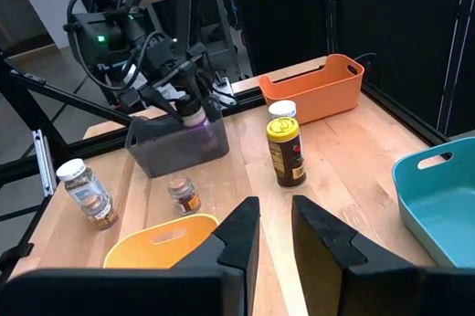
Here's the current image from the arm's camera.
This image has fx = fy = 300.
Which side of the teal bin near (467, 197) are the jaws on in the picture, left or right?
left
Relative to the photo, should the teal bin near (467, 197) be pushed down or up so it arrives at the yellow-lidded jar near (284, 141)?
up
What lateral direction should the gripper take to retreat from the yellow-lidded jar?
left
fingertips short of the yellow-lidded jar after moving the gripper 24 cm forward? Return a boolean.
true
